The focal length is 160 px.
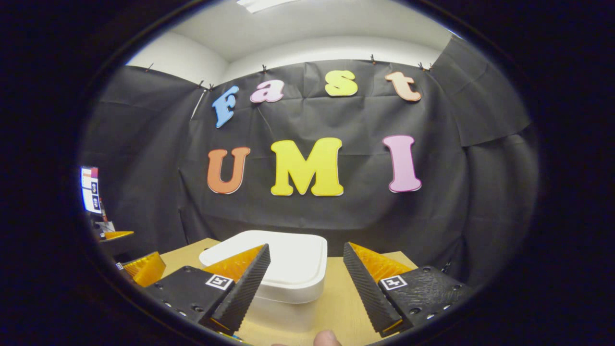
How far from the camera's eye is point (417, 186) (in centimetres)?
57.4

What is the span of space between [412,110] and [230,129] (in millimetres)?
1082

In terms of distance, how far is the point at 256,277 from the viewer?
0.095 metres

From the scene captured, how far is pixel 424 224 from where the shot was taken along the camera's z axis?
572 millimetres

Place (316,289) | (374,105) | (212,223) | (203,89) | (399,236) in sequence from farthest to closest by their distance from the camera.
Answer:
(203,89) → (212,223) → (374,105) → (399,236) → (316,289)

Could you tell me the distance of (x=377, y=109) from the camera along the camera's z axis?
26.73 inches

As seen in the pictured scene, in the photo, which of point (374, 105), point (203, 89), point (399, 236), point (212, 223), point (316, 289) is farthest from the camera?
point (203, 89)

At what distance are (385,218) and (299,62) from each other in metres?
1.300

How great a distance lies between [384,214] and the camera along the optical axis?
2.030ft

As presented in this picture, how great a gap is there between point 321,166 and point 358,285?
64.4 centimetres

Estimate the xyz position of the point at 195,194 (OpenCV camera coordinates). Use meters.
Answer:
(-0.750, 0.127, 0.797)

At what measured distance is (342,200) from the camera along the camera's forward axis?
67.1 cm

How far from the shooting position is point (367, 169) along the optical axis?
2.168ft

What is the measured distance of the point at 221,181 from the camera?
2.600ft

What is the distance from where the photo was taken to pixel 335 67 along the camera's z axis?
761mm

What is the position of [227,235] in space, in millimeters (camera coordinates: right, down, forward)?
(-497, 393, 768)

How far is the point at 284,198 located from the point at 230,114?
736mm

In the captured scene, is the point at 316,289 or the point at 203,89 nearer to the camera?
the point at 316,289

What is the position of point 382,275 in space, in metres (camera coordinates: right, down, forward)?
(0.051, 0.077, 0.077)

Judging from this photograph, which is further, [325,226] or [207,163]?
[207,163]

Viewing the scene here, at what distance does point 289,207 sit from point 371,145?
515 millimetres

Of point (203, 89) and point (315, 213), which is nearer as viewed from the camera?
point (315, 213)

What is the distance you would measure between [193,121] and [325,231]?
4.266 ft
